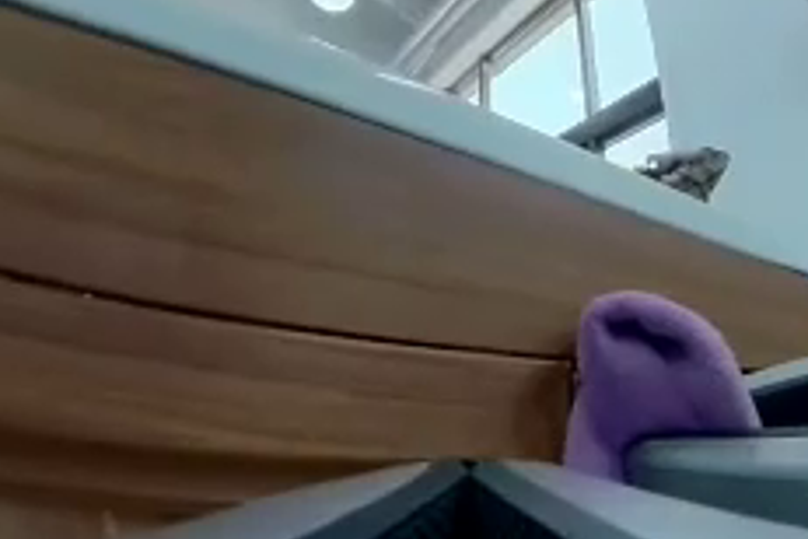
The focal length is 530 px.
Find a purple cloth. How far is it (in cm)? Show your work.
Location: (659, 369)
Edge pixels: (576, 402), (727, 345)
Size in pixels = sqrt((727 - 576)**2 + (402 - 345)**2) = 161 px
True size ~ 5.4 cm
Distance = focal length * true size / size in pixels = 530 * 5.4 / 161 = 17.8 cm
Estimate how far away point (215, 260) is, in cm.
13.7
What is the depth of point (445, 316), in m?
0.17
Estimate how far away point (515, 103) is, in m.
5.59
